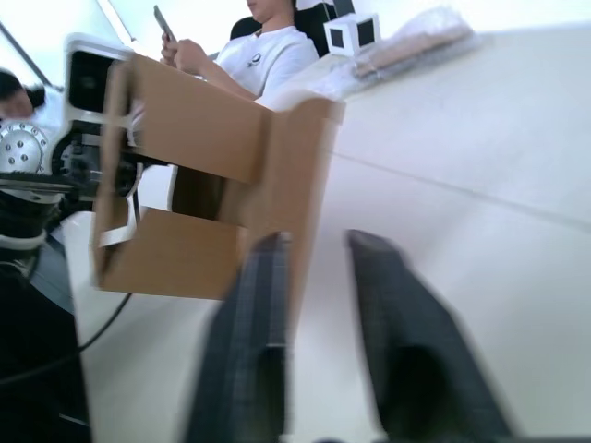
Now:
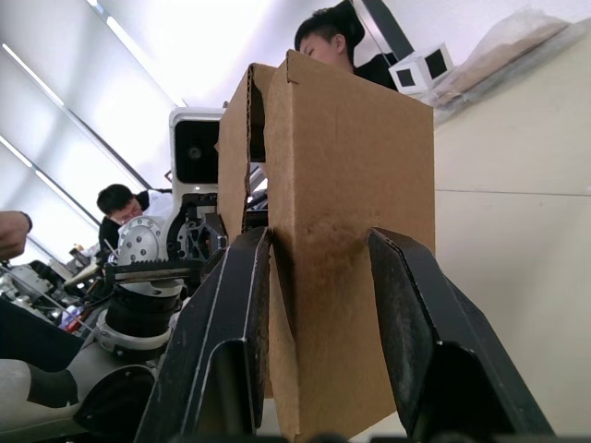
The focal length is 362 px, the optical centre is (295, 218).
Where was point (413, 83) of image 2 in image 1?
[342, 45]
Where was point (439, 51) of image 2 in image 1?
[371, 21]
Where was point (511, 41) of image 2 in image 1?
[430, 32]
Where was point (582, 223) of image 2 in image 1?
[421, 203]
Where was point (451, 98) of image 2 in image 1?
[367, 71]
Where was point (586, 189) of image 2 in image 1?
[434, 178]
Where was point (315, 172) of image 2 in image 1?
moved
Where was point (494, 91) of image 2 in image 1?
[404, 75]
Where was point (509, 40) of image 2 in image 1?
[426, 31]
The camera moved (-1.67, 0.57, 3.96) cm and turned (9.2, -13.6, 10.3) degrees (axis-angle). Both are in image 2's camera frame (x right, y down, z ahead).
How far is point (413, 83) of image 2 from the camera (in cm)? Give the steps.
Same point in image 1: (342, 45)
Lens distortion: small
Corrected for the turn = (342, 45) rotated by (-9.2, 13.6, -10.3) degrees = (400, 92)
Parallax in x = 400 - 413 = -13 px
Pixels from centre = 400 - 295 = 105 px
Depth = (focal length * move right - pixels from centre * move ahead) / parallax = (362 * (-1.67) - 105 * 3.96) / (-13) = (-604.54 - 415.8) / (-13) = -1020.34 / (-13) = 78.5 cm
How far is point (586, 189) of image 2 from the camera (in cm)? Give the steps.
Same point in image 1: (434, 178)
Lens distortion: too large to triangulate
Estimated depth: about 28.6 cm
